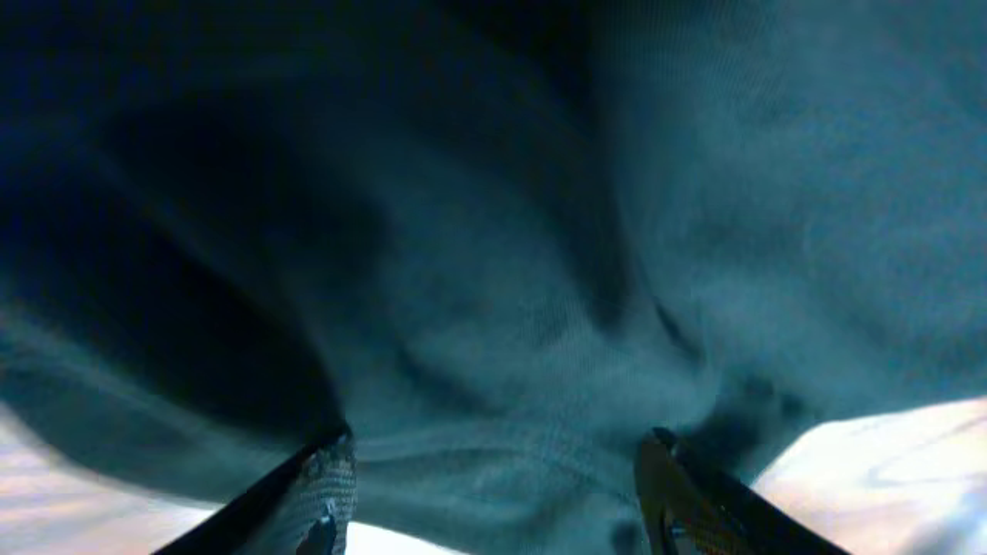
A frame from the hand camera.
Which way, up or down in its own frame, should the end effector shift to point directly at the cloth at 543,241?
up
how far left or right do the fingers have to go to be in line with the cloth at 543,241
right by 1.2 centimetres
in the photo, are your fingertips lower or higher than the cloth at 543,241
lower
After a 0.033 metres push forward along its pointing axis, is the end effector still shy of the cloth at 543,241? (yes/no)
yes
